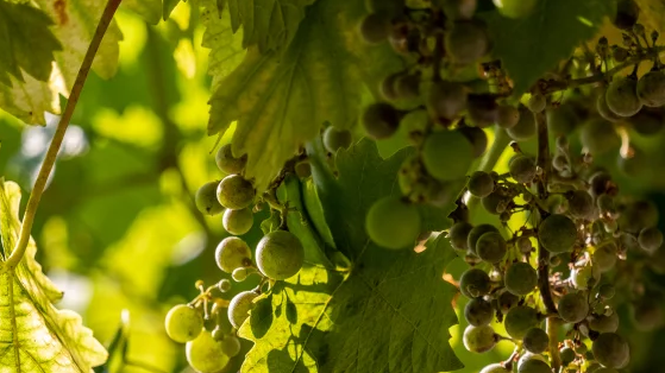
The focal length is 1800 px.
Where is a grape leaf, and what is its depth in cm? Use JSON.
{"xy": [351, 308], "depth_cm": 50.5}
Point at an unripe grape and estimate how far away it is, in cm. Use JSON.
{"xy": [393, 223], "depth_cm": 42.4}
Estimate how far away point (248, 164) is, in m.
0.470
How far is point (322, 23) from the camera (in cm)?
46.5
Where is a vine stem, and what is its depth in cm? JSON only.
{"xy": [67, 117], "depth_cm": 50.1}
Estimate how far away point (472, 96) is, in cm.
41.9
